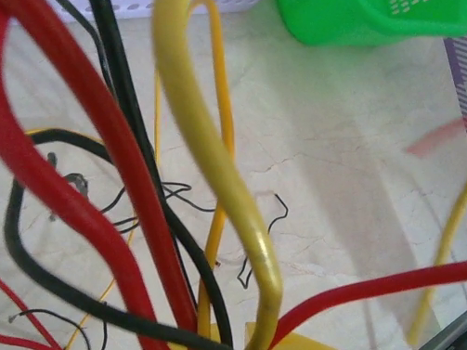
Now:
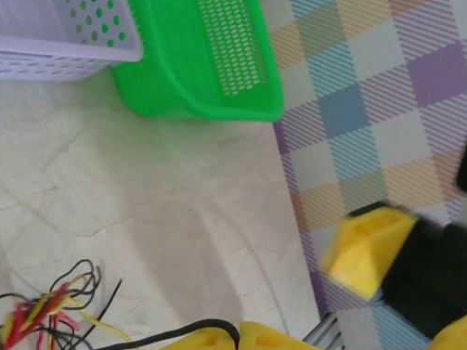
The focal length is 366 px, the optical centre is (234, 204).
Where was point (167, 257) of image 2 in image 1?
[336, 197]
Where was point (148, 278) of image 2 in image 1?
[318, 218]
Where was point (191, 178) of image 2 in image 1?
[358, 113]
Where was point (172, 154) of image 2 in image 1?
[337, 86]
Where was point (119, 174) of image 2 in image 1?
[287, 108]
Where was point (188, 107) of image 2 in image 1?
[370, 20]
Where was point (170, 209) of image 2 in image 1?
[337, 146]
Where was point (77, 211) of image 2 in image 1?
[251, 146]
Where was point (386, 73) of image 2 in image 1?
out of view
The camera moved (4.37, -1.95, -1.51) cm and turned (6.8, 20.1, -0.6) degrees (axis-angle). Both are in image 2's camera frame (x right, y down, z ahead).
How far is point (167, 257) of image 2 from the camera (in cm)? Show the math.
Same point in image 1: (336, 197)
Lens distortion: small
Without the rotation = (336, 197) rotated by (-6.8, -20.1, 0.6) degrees = (205, 241)
Parallax in x = 205 - 167 = 38 px
Pixels from centre = 205 - 234 = -29 px
Depth = (focal length * move right - pixels from centre * move ahead) / parallax = (366 * 4.37 - (-29) * (-1.51)) / 38 = (1599.42 - 43.79) / 38 = 1555.63 / 38 = 40.9 cm
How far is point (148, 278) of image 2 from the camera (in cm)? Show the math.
Same point in image 1: (318, 218)
Lens distortion: small
Without the rotation = (318, 218) rotated by (-6.8, -20.1, 0.6) degrees = (188, 262)
Parallax in x = 188 - 148 = 40 px
Pixels from centre = 188 - 234 = -46 px
Depth = (focal length * move right - pixels from centre * move ahead) / parallax = (366 * 4.37 - (-46) * (-1.51)) / 40 = (1599.42 - 69.46) / 40 = 1529.96 / 40 = 38.2 cm
